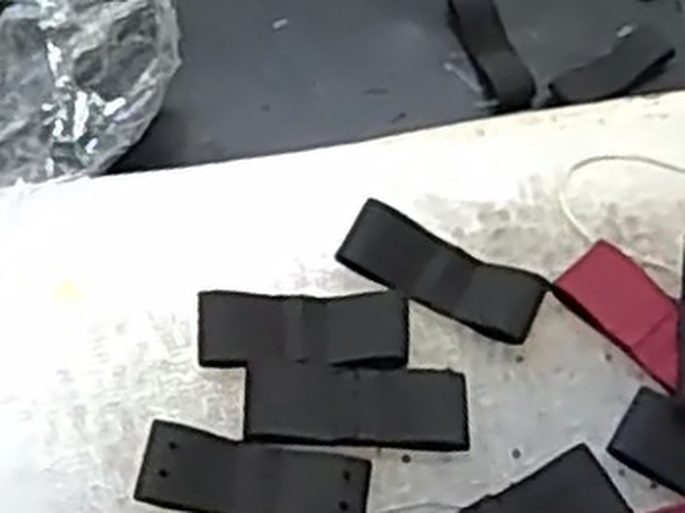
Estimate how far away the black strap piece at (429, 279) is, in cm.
38.3
